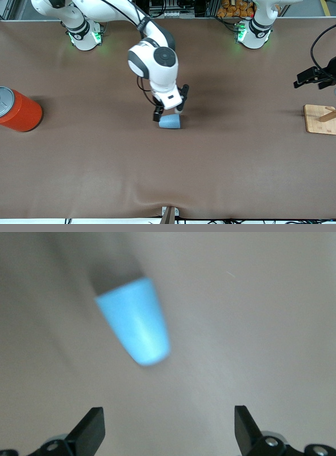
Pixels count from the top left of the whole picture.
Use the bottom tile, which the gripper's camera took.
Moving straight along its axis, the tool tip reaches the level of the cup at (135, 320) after 12.7 cm.
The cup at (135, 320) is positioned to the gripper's left.
